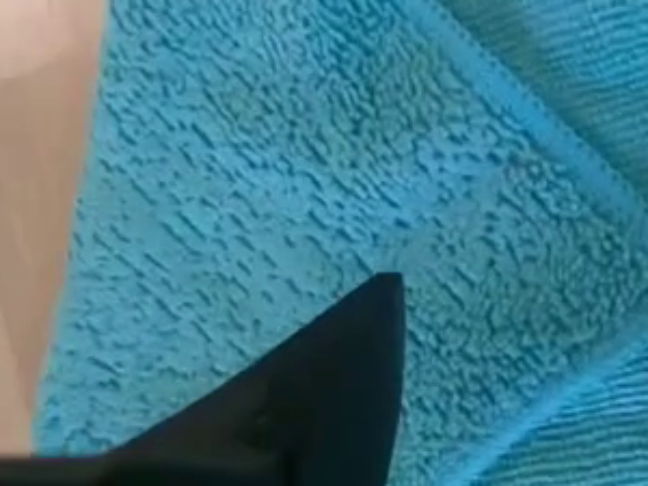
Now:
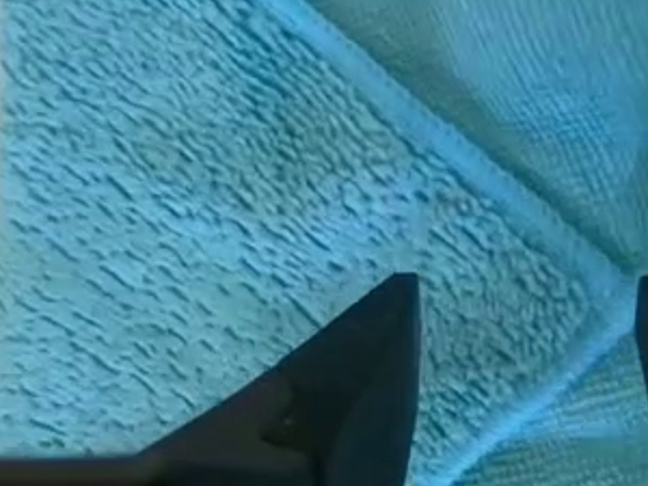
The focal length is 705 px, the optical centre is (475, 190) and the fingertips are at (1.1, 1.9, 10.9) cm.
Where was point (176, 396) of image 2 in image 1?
[231, 346]
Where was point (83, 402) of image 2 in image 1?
[143, 346]
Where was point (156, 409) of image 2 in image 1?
[211, 358]
